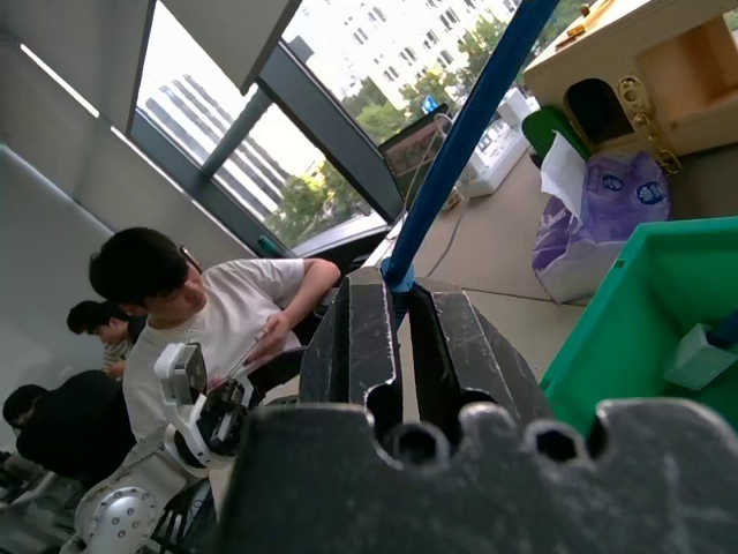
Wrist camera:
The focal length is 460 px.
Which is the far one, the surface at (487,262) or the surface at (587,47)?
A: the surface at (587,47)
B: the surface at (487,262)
B

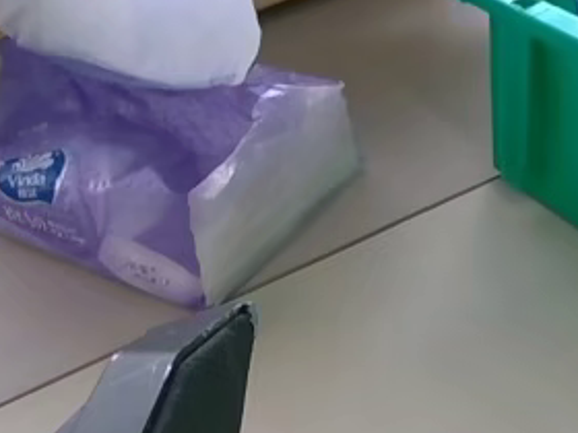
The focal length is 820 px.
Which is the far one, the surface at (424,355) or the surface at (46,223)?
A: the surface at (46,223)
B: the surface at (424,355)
A

